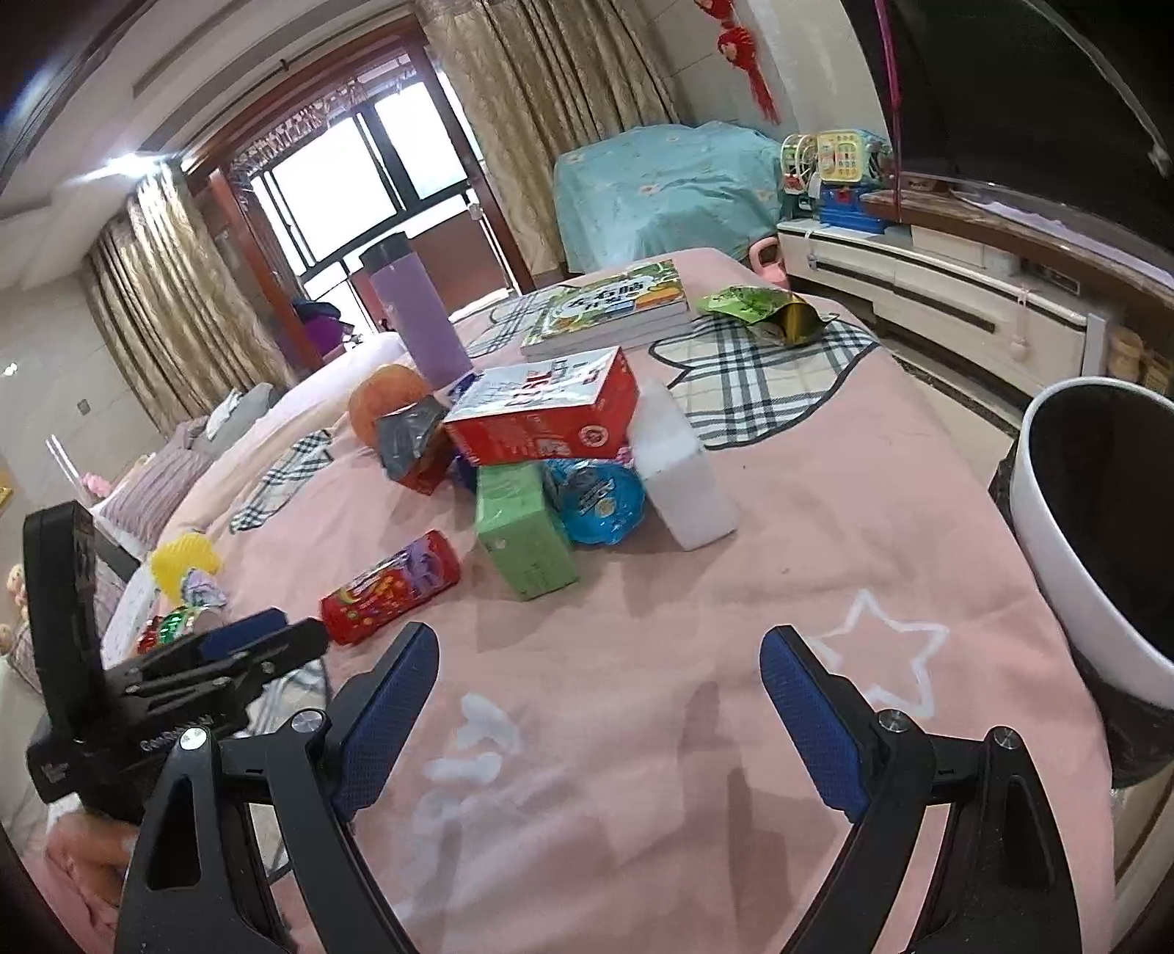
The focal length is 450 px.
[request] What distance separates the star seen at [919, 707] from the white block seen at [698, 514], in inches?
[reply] 4.7 in
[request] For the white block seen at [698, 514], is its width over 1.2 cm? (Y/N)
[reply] Y
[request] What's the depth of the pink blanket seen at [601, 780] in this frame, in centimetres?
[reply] 13.6 cm
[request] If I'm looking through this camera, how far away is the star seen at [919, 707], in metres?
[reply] 0.110 m
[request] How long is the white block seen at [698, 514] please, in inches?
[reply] 3.0 in
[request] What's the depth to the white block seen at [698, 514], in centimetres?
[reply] 18.8 cm
